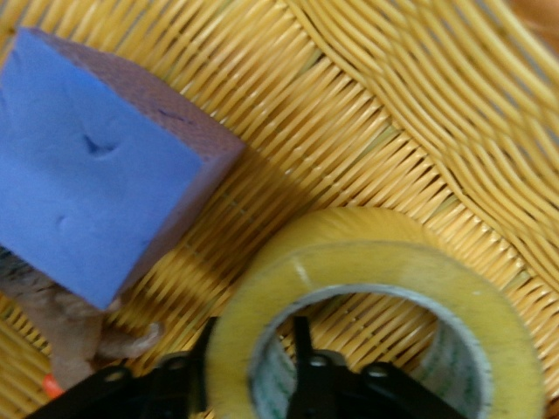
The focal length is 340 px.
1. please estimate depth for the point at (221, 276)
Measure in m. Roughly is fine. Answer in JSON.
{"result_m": 0.16}
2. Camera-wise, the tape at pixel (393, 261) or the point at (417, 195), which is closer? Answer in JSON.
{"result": "tape at pixel (393, 261)"}
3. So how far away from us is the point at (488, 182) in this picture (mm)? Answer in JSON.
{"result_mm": 118}
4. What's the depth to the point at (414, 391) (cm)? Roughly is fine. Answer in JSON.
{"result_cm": 10}
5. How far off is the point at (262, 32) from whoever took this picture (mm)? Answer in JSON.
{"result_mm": 131}
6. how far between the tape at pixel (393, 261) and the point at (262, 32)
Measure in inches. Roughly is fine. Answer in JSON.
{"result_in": 4}
